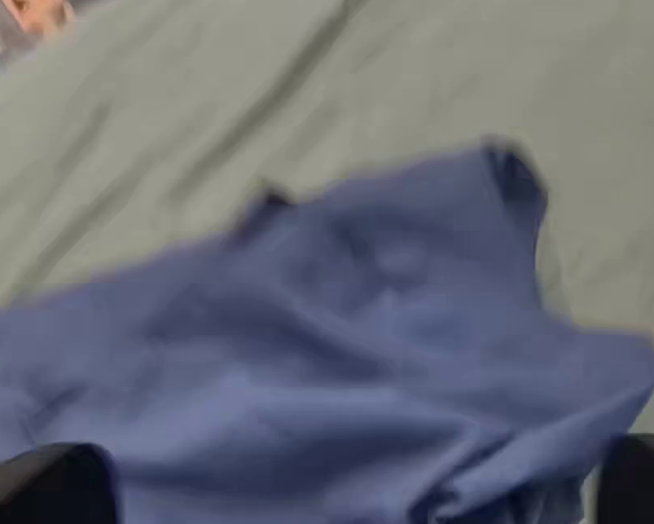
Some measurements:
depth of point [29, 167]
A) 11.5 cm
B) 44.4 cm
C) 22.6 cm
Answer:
B)
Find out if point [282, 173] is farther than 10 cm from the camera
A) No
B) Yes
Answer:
B)
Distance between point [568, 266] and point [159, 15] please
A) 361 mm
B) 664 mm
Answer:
B)
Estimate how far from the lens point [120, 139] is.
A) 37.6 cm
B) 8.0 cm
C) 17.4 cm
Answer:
A)
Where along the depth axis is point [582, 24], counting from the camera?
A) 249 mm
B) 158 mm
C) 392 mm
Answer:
A)
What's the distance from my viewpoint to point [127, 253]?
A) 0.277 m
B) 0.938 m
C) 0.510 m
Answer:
A)
